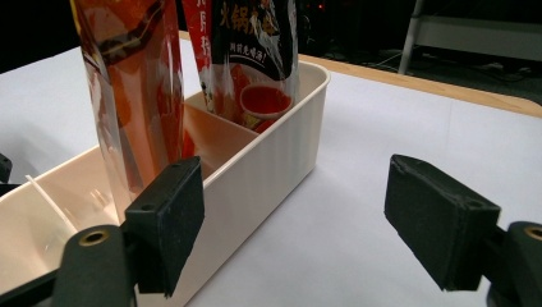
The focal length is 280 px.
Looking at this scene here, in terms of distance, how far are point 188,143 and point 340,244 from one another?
164mm

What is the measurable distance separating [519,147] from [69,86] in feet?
1.957

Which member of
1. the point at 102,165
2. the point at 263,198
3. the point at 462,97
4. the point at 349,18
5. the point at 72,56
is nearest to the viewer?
the point at 263,198

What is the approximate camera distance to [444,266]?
7.1 centimetres

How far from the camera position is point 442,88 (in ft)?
1.268

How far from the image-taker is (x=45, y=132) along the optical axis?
34.5 centimetres

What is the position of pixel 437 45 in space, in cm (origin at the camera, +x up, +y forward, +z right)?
(56.9, 145.4, 88.1)

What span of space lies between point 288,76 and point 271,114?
0.032 m

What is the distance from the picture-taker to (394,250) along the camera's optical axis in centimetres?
19.7

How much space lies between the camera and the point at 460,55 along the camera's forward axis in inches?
68.81

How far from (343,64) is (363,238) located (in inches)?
13.26

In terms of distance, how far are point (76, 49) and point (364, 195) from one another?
63.5 cm

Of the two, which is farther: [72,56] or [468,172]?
[72,56]

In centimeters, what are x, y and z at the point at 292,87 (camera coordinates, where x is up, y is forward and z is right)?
(4.2, 17.9, 1.4)

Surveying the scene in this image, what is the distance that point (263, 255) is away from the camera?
20.0 centimetres

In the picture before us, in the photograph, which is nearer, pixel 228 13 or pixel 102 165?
pixel 228 13

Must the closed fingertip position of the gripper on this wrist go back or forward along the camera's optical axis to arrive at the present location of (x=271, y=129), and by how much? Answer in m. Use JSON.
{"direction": "forward", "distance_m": 0.051}

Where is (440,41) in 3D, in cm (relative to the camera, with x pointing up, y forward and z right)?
(58.3, 143.8, 88.5)

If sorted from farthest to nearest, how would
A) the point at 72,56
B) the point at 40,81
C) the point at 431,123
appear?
the point at 72,56 → the point at 40,81 → the point at 431,123

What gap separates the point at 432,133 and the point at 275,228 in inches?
7.76

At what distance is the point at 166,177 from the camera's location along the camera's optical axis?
0.081 meters

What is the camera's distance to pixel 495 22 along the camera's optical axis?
1263 mm

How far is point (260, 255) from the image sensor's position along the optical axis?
0.200m

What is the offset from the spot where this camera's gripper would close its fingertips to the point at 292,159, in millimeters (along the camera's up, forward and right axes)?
(2, 93, 7)

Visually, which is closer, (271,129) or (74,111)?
(271,129)

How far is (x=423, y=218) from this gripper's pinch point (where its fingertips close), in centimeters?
5.0

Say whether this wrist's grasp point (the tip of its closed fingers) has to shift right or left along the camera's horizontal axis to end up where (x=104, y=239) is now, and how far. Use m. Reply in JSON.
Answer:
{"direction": "left", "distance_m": 0.045}
